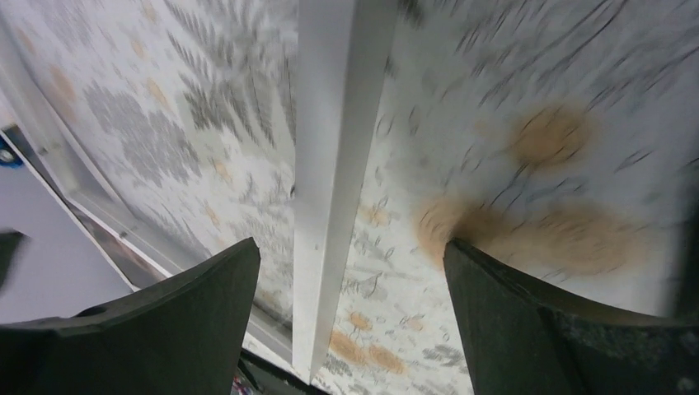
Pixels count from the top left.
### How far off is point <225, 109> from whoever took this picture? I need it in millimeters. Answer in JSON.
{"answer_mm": 183}

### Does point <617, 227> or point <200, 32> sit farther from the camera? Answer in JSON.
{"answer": "point <200, 32>"}

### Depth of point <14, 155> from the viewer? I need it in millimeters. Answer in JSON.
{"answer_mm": 556}

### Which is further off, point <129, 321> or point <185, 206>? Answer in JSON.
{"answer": "point <185, 206>"}

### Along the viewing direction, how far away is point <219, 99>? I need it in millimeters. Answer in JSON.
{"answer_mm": 182}

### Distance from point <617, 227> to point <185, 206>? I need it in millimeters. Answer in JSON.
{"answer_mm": 286}

